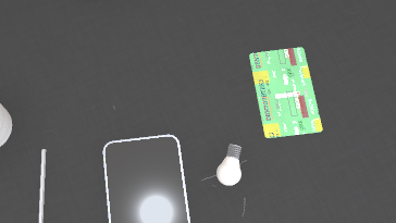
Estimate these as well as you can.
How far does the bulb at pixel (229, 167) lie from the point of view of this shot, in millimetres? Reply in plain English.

Measured from the camera, the bulb at pixel (229, 167) is 324 millimetres away.

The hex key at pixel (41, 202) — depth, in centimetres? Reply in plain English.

The hex key at pixel (41, 202) has a depth from the camera of 31.5 centimetres.

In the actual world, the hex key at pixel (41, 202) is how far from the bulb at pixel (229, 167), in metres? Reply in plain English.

The hex key at pixel (41, 202) and the bulb at pixel (229, 167) are 0.171 metres apart.

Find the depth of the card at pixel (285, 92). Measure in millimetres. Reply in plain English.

The estimated depth of the card at pixel (285, 92) from the camera is 368 millimetres.

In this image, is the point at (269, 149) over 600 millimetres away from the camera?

no

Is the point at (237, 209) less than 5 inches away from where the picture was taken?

no

